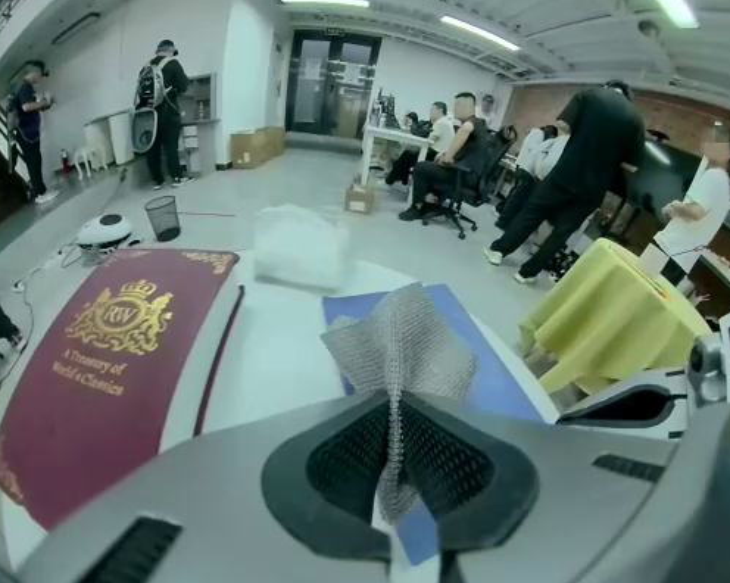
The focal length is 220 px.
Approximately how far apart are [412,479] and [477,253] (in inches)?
76.31

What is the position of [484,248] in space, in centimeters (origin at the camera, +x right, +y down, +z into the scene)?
(109.6, -39.8, 184.2)

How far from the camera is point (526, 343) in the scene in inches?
37.82

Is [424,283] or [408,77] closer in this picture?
[424,283]

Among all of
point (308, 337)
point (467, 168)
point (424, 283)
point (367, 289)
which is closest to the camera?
point (308, 337)

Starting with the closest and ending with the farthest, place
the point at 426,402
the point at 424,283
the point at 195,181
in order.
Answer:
1. the point at 426,402
2. the point at 424,283
3. the point at 195,181

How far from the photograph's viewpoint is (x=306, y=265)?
222 mm

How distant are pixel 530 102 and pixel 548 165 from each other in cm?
285.8

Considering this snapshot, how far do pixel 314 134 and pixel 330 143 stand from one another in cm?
42.0

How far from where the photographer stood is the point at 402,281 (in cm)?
26.1

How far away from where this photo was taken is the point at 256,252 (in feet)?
0.721

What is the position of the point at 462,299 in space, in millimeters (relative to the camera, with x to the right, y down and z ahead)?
(598, 53, 1283)

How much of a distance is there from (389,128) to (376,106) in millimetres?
267

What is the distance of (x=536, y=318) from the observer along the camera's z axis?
0.767 meters

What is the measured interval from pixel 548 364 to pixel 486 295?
0.669m

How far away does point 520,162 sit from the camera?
207.8 cm

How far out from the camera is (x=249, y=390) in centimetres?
14.7

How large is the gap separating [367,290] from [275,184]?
255.0 cm

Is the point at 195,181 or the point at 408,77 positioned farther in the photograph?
the point at 408,77

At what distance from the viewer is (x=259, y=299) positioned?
0.692 ft

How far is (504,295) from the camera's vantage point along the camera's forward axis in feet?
4.505

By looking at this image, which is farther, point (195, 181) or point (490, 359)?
point (195, 181)

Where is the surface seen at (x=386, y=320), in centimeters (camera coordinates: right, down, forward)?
(1.2, 1.6, 12.5)
